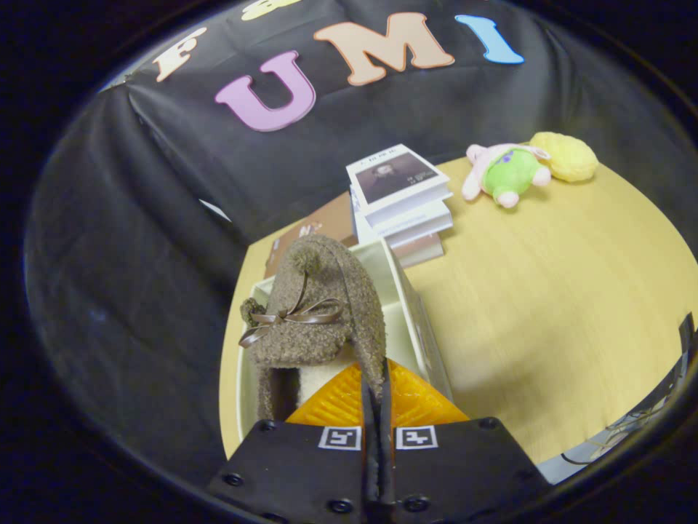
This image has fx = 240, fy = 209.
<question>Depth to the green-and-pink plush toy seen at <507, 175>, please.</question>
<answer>About 0.344 m from the camera.</answer>
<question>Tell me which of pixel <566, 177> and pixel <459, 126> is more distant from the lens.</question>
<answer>Pixel <459, 126> lies farther out.</answer>
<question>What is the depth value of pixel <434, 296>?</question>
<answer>Around 0.350 m.</answer>
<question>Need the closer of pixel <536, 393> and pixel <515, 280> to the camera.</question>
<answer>Pixel <536, 393>, by the look of it.</answer>
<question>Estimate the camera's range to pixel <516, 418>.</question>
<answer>It's 0.177 m away.</answer>
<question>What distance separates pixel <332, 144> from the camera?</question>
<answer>It's about 0.693 m away.</answer>
